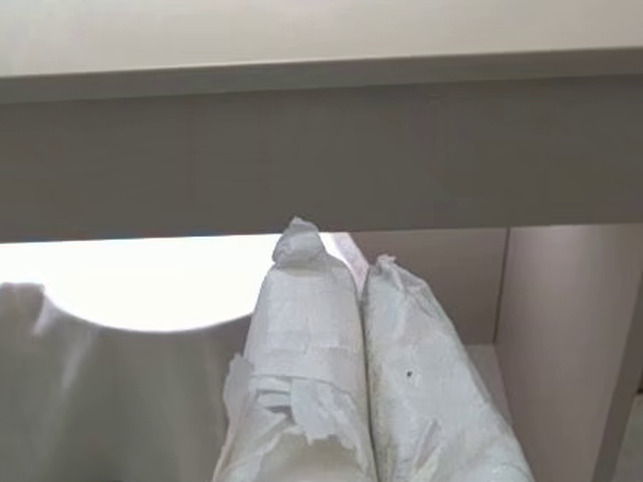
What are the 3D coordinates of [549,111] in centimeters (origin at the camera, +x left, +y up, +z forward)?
(-11.3, 6.4, 49.1)

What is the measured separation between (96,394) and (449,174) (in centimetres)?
35.7

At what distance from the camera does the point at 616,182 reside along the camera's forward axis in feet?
1.70

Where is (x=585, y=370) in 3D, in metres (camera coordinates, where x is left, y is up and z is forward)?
(-0.187, -0.093, 0.674)

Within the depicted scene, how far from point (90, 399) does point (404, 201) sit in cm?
33.9

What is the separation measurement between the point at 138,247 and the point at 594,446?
1.232 ft

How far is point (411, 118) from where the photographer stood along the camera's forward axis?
19.33 inches

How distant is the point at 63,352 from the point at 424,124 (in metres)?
0.36

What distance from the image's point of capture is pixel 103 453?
76.3cm

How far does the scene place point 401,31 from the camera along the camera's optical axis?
492 mm

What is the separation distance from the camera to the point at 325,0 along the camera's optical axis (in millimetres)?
530

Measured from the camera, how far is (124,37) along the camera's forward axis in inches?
19.66

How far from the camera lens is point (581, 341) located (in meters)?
0.69

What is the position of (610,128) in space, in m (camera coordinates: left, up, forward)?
(-0.147, 0.056, 0.500)

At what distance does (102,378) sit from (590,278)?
14.44 inches

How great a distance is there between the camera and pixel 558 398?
75.0 cm

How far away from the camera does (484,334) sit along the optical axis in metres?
1.03

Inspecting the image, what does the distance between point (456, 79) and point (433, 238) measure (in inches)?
20.10
